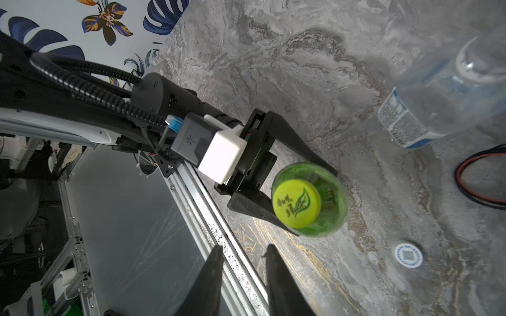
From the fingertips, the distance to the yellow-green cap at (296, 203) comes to 4.2 centimeters.
